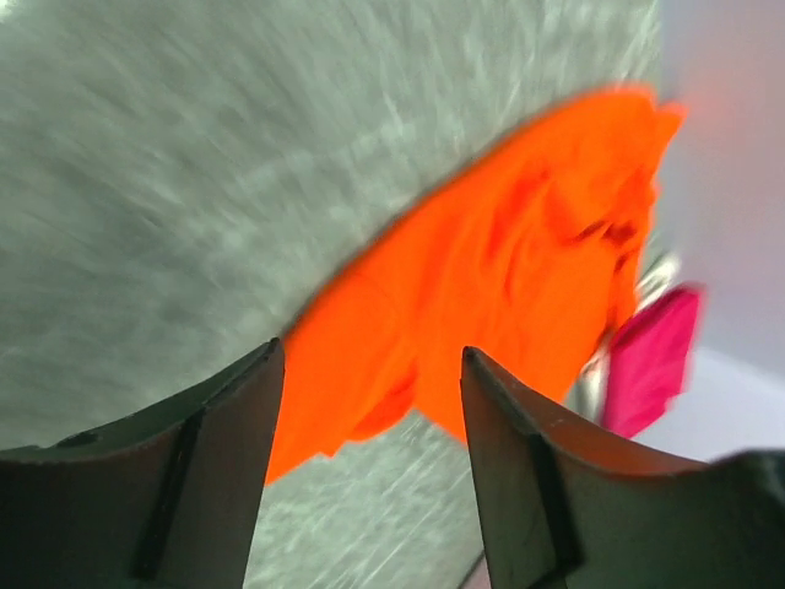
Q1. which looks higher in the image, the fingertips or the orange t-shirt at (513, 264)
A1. The orange t-shirt at (513, 264).

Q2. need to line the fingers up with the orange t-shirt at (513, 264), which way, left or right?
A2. right

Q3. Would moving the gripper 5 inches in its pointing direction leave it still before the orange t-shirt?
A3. Yes.

